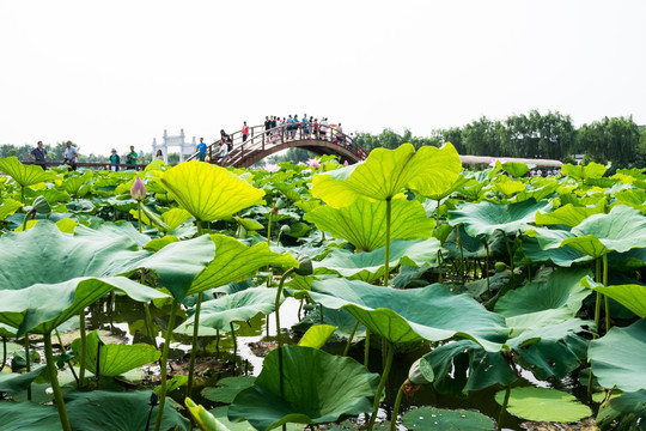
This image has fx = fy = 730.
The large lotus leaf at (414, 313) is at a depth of 1.86 metres.
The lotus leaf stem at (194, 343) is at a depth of 1.89 metres.
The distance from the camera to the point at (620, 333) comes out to 1.85 metres.
